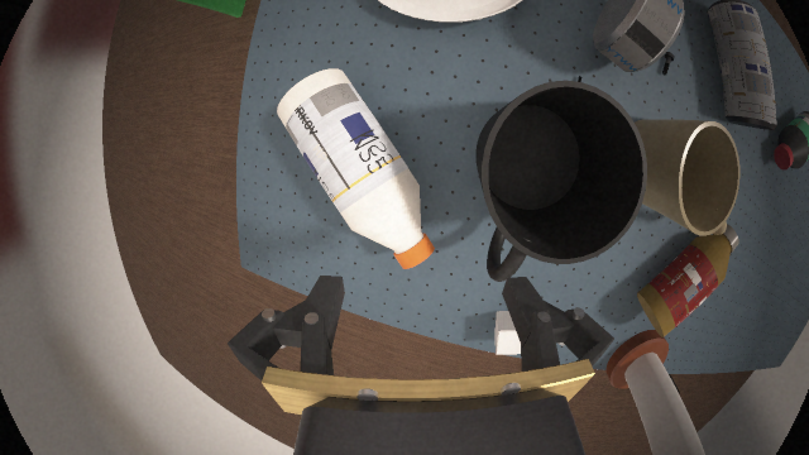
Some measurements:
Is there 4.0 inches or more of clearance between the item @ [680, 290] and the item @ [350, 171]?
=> yep
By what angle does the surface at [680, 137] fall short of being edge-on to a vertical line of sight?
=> 0°
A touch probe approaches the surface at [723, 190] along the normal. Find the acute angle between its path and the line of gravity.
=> 90°
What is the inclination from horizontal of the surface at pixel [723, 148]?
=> 90°
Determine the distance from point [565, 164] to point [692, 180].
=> 5.0 inches
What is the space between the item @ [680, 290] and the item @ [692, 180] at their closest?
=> 1.0 inches
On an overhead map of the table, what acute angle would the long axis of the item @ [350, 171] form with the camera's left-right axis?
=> 56°
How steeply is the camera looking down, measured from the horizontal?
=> 66°
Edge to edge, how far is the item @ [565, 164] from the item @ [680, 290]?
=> 5.1 inches
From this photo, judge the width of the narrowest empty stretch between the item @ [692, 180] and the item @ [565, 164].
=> 1.4 inches
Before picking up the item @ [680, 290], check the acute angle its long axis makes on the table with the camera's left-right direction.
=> 45°
